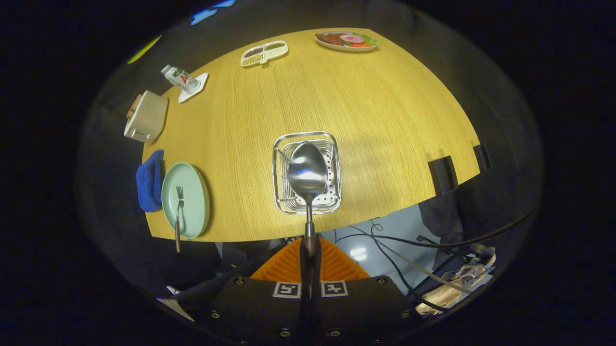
i need the depth for the spot at pixel column 205, row 159
Options: 0.182 m | 0.312 m
0.312 m
Estimate the camera's range to the spot at pixel column 301, row 160.
Options: 0.071 m | 0.035 m | 0.017 m | 0.145 m
0.145 m
distance camera the spot at pixel column 363, row 101
Options: 0.134 m | 0.597 m | 0.064 m | 0.283 m
0.283 m
From the camera, how far is the spot at pixel column 421, row 182?
Options: 0.248 m | 0.141 m | 0.079 m
0.248 m
how about the spot at pixel column 224, row 214, is it farther than 0.6 m from the camera
Options: No | Yes
No
What's the distance between the spot at pixel column 421, row 182 and the spot at pixel column 410, row 85?
Options: 0.469 m | 0.289 m | 0.109 m | 0.178 m
0.289 m
The spot at pixel column 410, row 85 — depth?
Options: 0.502 m | 0.272 m
0.272 m
How far into the scene is the spot at pixel column 398, row 187, counting from the camera?
Options: 0.255 m | 0.042 m | 0.076 m | 0.139 m
0.255 m
